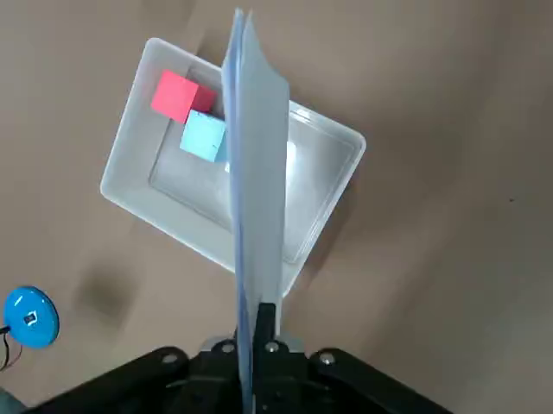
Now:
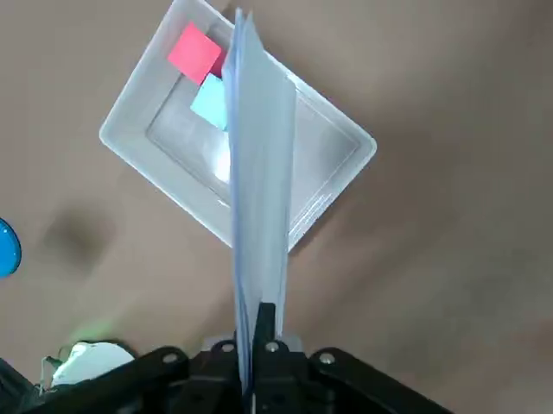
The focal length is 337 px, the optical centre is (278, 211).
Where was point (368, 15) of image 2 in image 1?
[334, 19]
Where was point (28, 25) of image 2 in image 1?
[37, 109]
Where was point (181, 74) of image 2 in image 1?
[170, 120]
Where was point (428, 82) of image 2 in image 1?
[411, 68]
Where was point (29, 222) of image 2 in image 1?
[61, 287]
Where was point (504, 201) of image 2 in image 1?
[529, 172]
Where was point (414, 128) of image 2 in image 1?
[408, 118]
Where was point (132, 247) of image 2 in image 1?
[155, 295]
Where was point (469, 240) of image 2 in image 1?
[501, 223]
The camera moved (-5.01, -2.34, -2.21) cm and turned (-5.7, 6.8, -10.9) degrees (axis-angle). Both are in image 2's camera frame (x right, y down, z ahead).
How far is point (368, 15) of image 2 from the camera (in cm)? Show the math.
Same point in image 1: (334, 19)
Lens distortion: small
With the camera's turn undone = (334, 19) rotated by (5.7, -6.8, 10.9) degrees = (336, -12)
Parallax in x = 336 - 368 = -32 px
Pixels from centre = 336 - 278 = 58 px
Depth = (focal length * move right - pixels from centre * move ahead) / parallax = (337 * (-5.01) - 58 * (-2.21)) / (-32) = (-1688.37 - (-128.18)) / (-32) = -1560.19 / (-32) = 48.8 cm
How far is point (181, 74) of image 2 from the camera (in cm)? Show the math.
Same point in image 1: (170, 120)
Lens distortion: small
With the camera's turn undone = (170, 120) rotated by (5.7, -6.8, 10.9) degrees = (144, 53)
Parallax in x = 144 - 181 = -37 px
Pixels from centre = 144 - 278 = -134 px
Depth = (focal length * move right - pixels from centre * move ahead) / parallax = (337 * (-5.01) - (-134) * (-2.21)) / (-37) = (-1688.37 - 296.14) / (-37) = -1984.51 / (-37) = 53.6 cm
